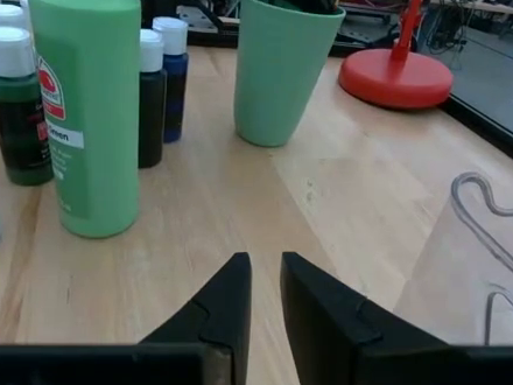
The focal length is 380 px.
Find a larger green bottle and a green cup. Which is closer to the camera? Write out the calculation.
Larger green bottle: pixel (83, 20), depth ~ 15.7 cm
Green cup: pixel (286, 36), depth ~ 28.2 cm
Comparison: 15.7 < 28.2
Closer: larger green bottle
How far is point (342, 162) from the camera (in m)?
0.362
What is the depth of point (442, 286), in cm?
25.3
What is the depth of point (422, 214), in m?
0.315
